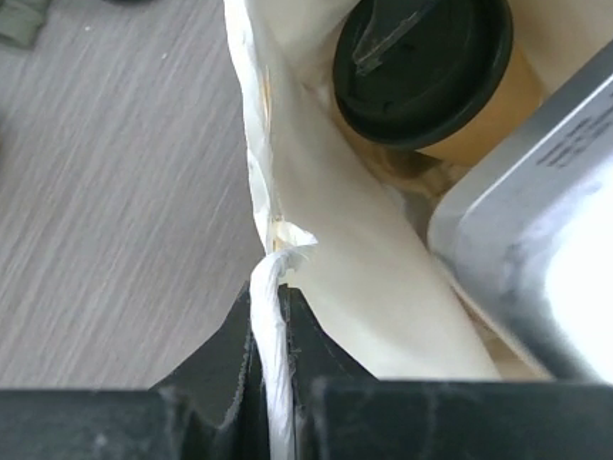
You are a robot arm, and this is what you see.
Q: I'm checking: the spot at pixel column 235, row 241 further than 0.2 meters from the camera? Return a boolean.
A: true
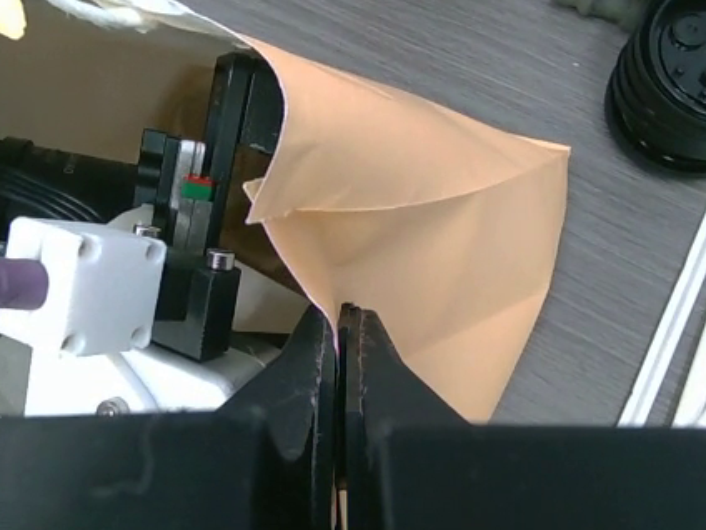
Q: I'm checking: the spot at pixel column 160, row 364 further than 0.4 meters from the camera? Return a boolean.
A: false
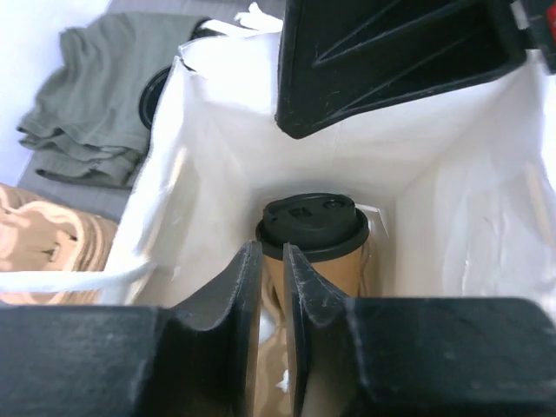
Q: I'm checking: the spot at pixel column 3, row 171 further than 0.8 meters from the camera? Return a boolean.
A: false
